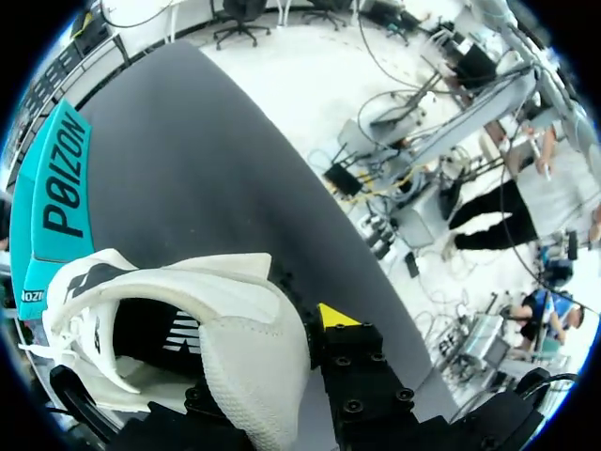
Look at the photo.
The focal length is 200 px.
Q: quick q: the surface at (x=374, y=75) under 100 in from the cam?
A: Yes.
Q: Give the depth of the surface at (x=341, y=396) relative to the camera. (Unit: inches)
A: Around 2.0 in.
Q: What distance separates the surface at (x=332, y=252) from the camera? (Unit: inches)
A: Around 10.9 in.
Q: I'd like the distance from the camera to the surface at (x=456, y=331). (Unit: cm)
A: Around 110.0 cm.
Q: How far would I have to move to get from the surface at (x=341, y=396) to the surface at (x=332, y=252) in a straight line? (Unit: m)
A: Around 0.231 m.
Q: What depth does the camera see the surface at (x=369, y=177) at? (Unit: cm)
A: Around 100.7 cm.
